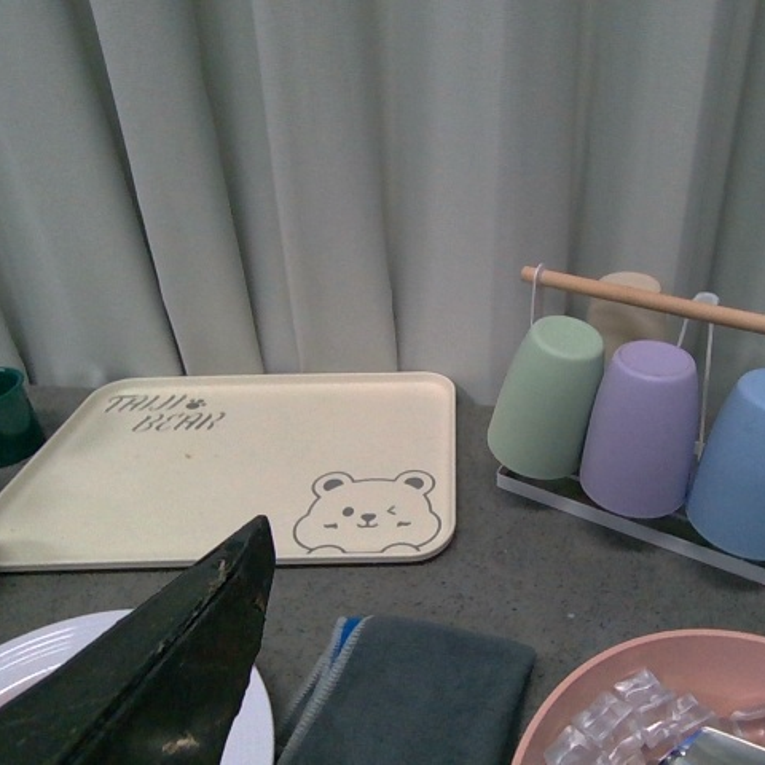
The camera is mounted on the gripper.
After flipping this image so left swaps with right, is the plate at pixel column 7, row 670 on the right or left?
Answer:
Right.
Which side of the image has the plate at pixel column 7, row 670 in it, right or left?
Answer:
Left.
